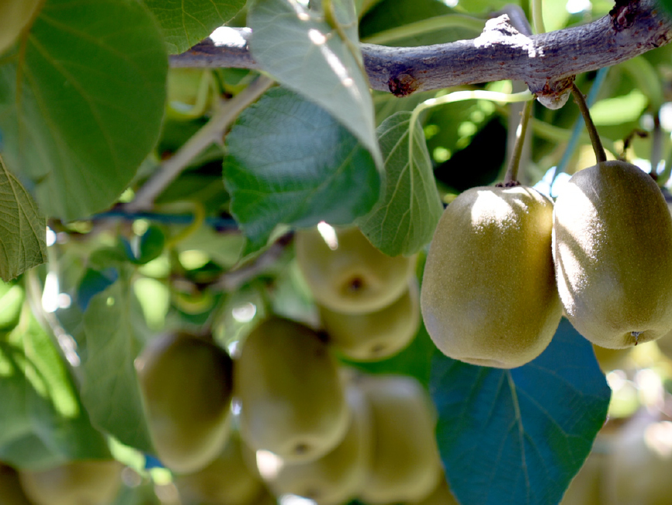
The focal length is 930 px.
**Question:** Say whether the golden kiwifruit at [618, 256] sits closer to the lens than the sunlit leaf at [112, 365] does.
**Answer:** Yep.

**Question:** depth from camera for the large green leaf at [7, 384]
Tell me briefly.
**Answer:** About 19.5 in.

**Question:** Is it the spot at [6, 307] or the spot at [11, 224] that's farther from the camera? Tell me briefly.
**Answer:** The spot at [6, 307] is further.

